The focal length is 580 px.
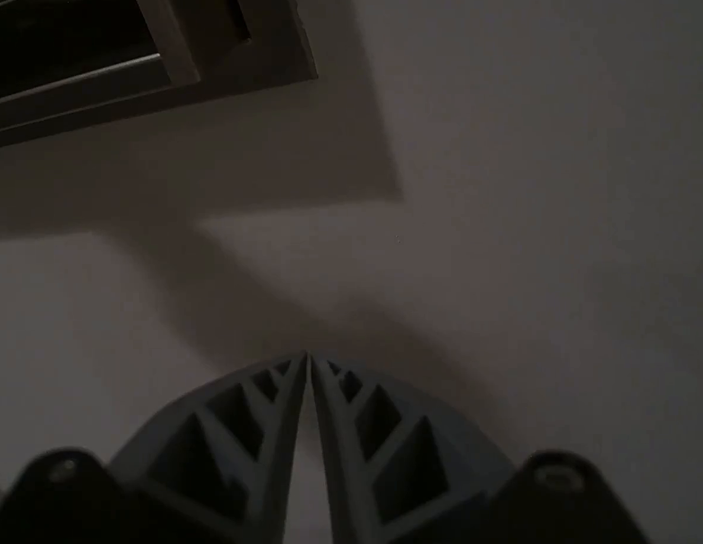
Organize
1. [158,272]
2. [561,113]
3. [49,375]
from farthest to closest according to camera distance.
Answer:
[49,375] → [158,272] → [561,113]

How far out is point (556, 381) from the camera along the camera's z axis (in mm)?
342

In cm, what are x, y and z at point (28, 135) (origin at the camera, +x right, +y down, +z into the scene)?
(-15.9, -6.5, 26.1)

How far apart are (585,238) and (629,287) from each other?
0.038m

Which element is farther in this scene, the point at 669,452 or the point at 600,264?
the point at 669,452

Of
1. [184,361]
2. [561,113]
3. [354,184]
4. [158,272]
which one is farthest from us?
[184,361]

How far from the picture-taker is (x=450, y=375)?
1.171 feet

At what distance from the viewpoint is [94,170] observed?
0.311 meters

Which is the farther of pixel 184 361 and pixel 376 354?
pixel 184 361

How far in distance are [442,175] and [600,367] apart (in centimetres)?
15.0

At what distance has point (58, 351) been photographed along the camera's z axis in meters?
0.436

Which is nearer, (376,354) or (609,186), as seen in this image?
(609,186)

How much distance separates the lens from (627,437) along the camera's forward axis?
1.183ft

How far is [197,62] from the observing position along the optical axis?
20.1cm

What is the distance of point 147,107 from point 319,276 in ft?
0.434

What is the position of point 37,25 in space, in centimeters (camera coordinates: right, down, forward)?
(-12.7, -9.8, 20.9)

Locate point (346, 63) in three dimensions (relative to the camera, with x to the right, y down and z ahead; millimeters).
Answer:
(-1, -91, 244)

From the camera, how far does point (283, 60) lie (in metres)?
0.244

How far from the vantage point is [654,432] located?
13.88 inches

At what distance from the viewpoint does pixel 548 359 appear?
333 mm

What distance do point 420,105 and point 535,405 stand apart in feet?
0.677

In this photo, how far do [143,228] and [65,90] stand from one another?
4.90 inches

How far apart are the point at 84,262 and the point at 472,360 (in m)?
0.252
